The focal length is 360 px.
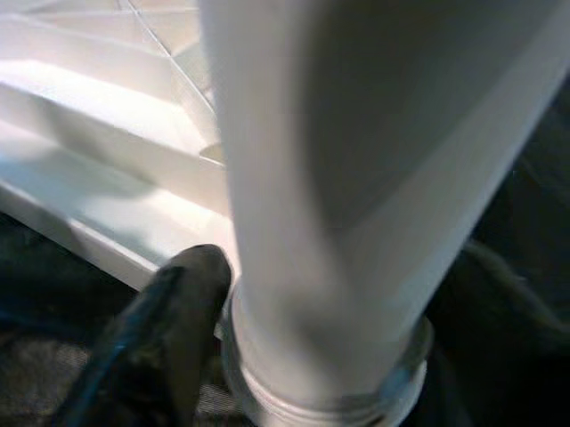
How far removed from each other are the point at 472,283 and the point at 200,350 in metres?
0.050

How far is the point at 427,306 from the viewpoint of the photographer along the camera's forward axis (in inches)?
2.60

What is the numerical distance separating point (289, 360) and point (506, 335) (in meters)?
0.037

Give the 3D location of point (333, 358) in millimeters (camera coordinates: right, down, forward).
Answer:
(8, 26, 63)

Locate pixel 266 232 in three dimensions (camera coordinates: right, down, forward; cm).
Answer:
(-0.3, 0.4, 5.5)

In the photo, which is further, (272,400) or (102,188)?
(102,188)

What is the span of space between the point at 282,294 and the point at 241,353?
2.5 cm

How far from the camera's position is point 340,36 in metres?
0.039

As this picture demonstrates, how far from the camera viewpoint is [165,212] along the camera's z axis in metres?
0.155

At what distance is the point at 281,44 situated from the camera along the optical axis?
4.1 cm

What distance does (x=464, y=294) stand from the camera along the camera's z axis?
64 mm

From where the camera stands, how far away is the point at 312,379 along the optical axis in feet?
0.222

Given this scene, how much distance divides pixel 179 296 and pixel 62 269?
0.115 metres

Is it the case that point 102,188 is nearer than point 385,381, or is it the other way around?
point 385,381

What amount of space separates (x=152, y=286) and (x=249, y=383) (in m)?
0.030

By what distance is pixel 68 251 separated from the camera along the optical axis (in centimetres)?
14.9

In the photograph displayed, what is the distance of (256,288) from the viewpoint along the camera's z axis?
2.48 inches

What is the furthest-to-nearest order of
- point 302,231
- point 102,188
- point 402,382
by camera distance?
point 102,188
point 402,382
point 302,231

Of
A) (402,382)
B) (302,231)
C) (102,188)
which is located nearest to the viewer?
(302,231)

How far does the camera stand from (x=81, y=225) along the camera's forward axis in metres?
0.130

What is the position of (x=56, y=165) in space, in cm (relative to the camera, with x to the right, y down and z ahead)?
(-11.2, -2.1, 17.5)
